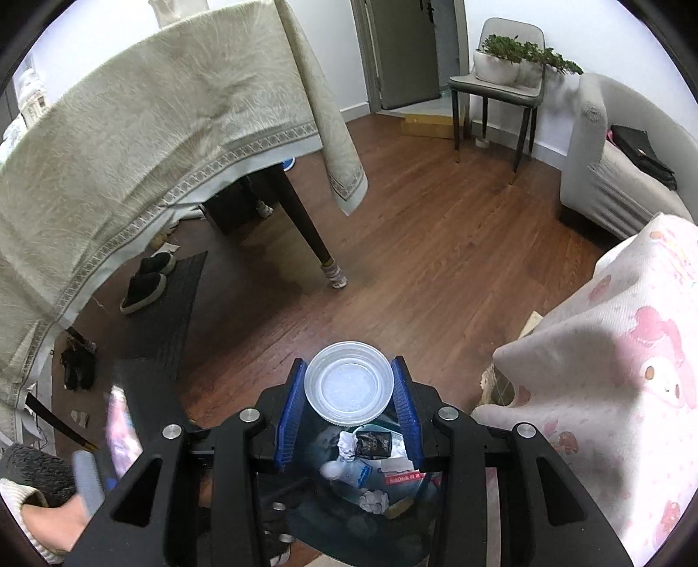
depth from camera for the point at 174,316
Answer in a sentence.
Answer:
It's about 82.0 cm away.
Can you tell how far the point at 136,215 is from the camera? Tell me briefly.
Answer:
26.8 cm or so.
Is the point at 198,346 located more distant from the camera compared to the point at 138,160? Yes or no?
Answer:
yes
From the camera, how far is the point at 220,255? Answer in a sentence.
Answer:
I'd estimate 97.4 cm.
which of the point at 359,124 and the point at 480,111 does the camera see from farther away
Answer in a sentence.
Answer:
It's the point at 359,124.
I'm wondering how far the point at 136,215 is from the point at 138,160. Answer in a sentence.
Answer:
My estimate is 7.6 cm.
